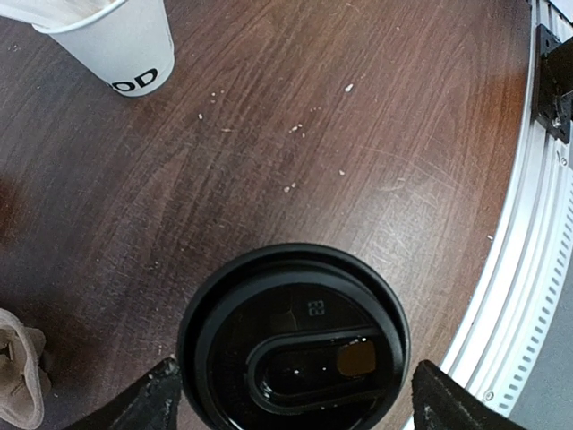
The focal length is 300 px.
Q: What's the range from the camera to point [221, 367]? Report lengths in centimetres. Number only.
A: 9.1
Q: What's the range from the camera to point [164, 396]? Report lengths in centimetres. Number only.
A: 7.9
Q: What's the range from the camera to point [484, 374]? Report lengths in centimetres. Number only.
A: 22.3
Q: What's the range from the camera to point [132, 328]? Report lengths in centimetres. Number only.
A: 20.0
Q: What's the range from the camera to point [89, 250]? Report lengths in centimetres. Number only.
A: 20.1
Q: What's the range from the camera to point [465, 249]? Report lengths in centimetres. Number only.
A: 23.2
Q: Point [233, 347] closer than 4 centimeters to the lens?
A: no
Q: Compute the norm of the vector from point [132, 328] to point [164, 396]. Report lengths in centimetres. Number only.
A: 14.9
